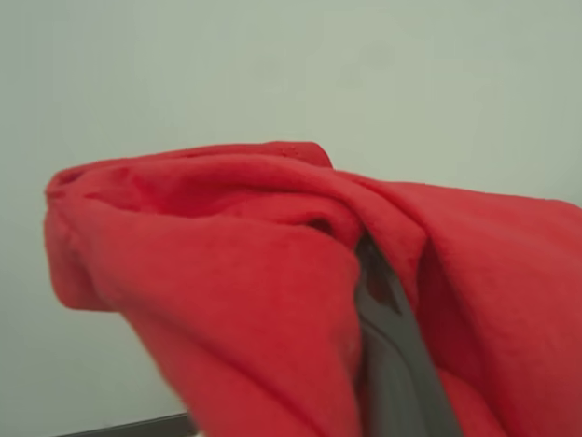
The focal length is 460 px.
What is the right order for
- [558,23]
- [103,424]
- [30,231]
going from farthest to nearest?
[103,424]
[30,231]
[558,23]

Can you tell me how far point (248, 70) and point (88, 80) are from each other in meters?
0.182

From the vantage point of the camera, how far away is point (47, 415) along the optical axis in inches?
30.30

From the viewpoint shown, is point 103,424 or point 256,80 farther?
point 103,424

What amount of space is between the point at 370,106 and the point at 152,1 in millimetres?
269

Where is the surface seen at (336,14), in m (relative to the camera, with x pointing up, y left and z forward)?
(0.233, -0.053, 0.532)

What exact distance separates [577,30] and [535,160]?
16.7 centimetres

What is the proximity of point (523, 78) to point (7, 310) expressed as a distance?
0.760 meters

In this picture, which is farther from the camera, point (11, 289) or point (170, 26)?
point (11, 289)

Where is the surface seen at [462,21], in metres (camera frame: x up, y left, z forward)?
(0.234, -0.201, 0.525)

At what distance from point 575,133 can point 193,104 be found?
1.620 ft

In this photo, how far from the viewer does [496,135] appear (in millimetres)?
576

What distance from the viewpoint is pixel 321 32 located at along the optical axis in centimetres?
54.0

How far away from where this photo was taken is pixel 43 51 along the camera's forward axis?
0.561m

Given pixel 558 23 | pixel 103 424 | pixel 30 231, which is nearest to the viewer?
pixel 558 23

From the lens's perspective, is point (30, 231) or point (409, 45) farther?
point (30, 231)

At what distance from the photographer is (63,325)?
27.71 inches

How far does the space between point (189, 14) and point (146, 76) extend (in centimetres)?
8.7

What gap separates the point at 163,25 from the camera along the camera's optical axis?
0.546 meters

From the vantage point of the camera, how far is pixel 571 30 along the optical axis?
0.519m

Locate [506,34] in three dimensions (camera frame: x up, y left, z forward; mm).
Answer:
(224, -259, 527)

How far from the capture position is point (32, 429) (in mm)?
782

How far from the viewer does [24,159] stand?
61.0 centimetres
